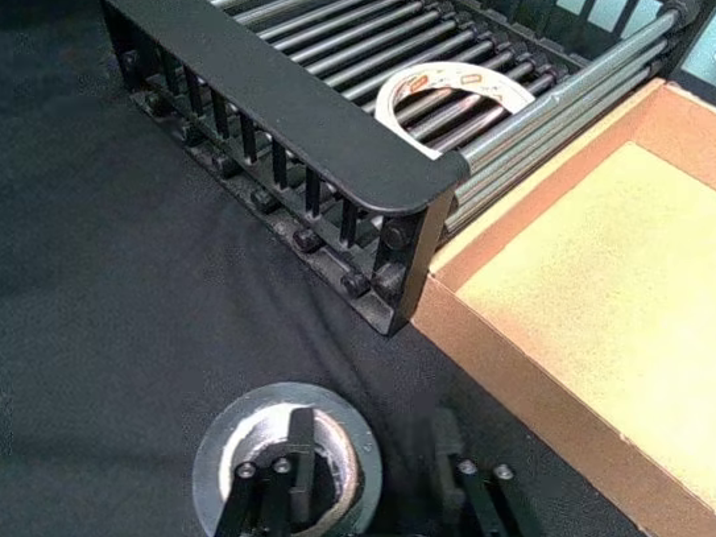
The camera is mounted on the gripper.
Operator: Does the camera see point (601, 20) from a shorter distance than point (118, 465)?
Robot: No.
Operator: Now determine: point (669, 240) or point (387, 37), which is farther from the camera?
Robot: Point (387, 37).
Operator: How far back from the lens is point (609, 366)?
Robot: 21.7 centimetres.
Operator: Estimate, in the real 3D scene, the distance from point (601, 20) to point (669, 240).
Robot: 21.9 centimetres.
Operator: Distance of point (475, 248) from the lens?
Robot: 21.6 centimetres.
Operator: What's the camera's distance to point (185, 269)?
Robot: 23.2 centimetres.
